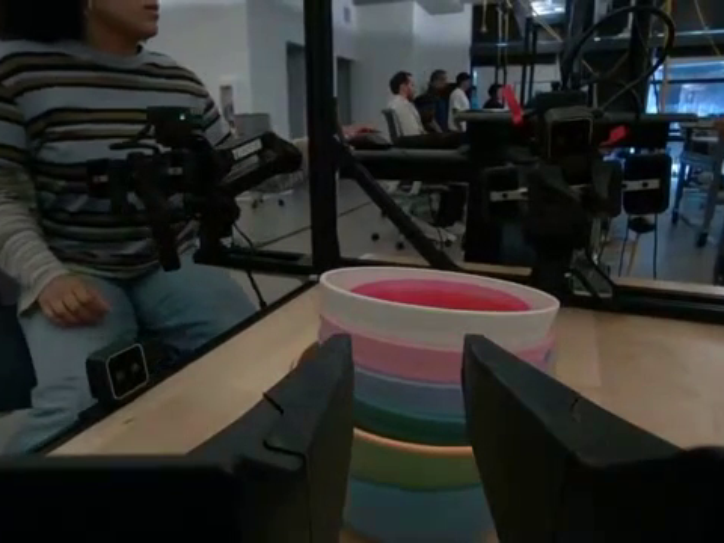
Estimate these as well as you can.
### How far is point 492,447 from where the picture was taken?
Depth: 8.3 cm.

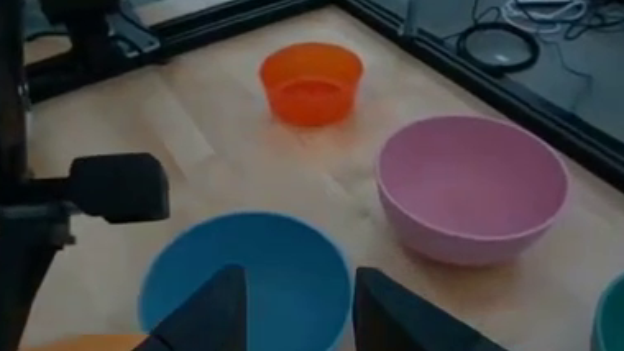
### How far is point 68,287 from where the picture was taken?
Depth: 44.9 cm.

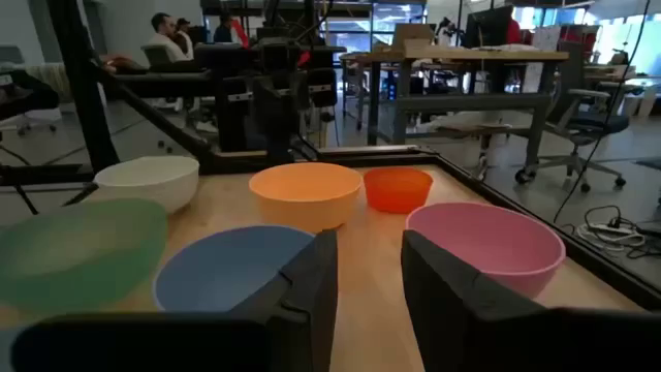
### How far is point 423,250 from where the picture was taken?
Depth: 8.5 cm.

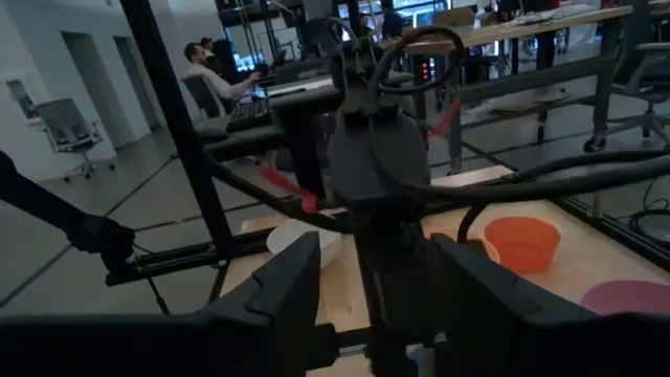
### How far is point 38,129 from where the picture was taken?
Depth: 442.8 cm.

